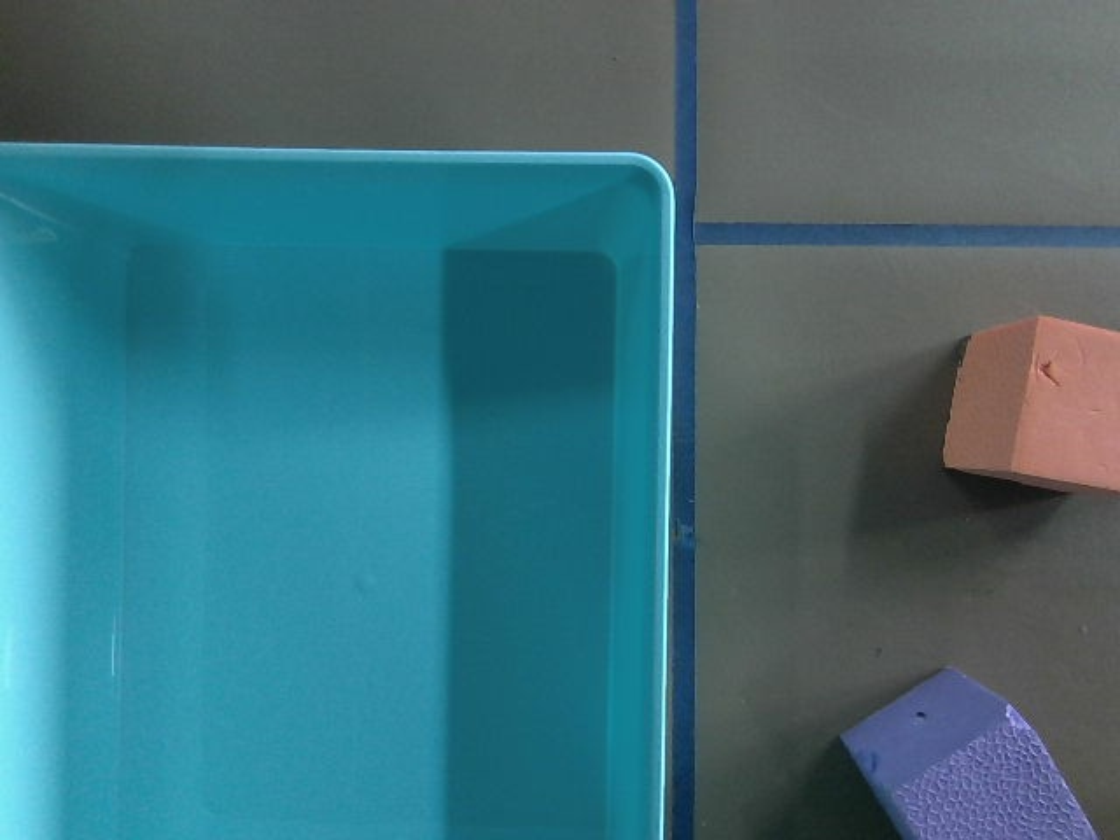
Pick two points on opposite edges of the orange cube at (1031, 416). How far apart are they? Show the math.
True size ≈ 6.3 cm
Opposite edges: (1031, 319), (1031, 483)
Size in the image = 483 − 319 = 164 px
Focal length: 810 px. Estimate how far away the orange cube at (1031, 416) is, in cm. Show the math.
Depth = focal length × true size / size in the image = 810 × 6.3 / 164 = 31.1 cm
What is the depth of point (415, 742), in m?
0.36
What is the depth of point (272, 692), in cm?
35.9
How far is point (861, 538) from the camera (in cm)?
36.6
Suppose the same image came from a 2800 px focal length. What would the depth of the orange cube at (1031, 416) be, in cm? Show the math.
Depth = focal length × true size / size in the image = 2800 × 6.3 / 164 = 107.6 cm
